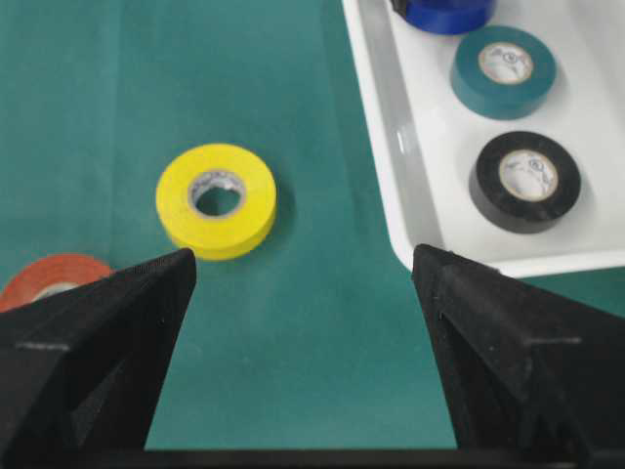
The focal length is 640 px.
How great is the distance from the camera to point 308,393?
1.162ft

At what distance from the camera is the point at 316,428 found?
34.6 centimetres

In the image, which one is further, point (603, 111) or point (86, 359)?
point (603, 111)

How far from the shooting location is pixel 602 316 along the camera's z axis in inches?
3.88

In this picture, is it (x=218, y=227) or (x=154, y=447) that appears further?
(x=218, y=227)

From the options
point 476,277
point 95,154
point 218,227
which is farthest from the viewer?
point 95,154

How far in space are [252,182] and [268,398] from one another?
0.13m

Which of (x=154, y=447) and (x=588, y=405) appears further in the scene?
(x=154, y=447)

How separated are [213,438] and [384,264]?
0.468ft

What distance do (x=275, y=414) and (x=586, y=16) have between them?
1.236 feet

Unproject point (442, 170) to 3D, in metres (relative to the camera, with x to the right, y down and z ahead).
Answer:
(0.089, -0.049, 0.419)

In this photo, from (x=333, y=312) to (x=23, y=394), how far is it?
300 mm

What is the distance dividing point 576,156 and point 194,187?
255 mm

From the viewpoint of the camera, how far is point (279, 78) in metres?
0.45

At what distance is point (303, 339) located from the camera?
0.37 m

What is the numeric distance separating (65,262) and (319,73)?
0.22 metres

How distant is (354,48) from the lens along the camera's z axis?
0.42 metres

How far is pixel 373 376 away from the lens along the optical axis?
35.9 cm

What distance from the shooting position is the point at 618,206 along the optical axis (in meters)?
0.41

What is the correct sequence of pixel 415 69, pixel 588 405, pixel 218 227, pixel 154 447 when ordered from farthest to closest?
pixel 415 69, pixel 218 227, pixel 154 447, pixel 588 405

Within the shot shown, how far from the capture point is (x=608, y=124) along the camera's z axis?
43.8 centimetres

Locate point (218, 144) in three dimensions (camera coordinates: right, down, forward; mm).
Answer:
(-60, -67, 423)

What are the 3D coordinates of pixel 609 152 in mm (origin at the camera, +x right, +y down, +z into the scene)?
(204, -62, 428)
